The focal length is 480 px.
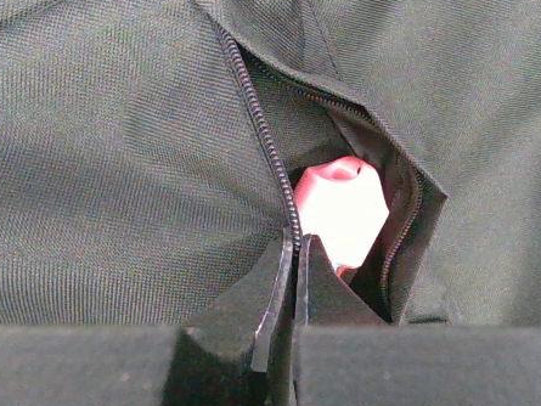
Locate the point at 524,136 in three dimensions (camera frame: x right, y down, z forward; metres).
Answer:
(0.118, -0.031, 0.209)

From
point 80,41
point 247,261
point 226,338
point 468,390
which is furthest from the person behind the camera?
point 247,261

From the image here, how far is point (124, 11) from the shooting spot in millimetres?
161

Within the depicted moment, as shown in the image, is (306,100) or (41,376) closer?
(41,376)

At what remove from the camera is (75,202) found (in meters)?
0.175

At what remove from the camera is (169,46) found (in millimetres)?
164

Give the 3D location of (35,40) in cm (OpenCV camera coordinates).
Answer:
(-7.6, -5.3, 16.2)

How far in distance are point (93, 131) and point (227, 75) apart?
0.051 metres

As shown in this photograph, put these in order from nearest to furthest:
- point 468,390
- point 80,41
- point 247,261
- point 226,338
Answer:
point 468,390, point 226,338, point 80,41, point 247,261

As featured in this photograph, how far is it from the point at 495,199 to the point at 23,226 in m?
0.199

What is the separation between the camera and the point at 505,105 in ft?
0.670

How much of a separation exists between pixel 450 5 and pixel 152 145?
132mm

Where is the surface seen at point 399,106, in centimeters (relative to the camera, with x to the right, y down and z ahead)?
(5.3, -4.0, 19.0)

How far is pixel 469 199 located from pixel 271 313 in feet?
0.538

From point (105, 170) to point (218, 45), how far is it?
2.35 inches

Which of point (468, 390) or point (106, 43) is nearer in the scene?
point (468, 390)

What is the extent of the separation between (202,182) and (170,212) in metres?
0.016

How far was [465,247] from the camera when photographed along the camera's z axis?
22.7 centimetres

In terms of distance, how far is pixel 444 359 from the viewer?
31 millimetres

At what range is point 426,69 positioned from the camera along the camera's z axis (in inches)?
7.59

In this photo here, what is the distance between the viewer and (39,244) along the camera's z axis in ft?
0.581

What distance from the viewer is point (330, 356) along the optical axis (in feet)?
0.105

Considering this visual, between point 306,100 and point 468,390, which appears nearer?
point 468,390
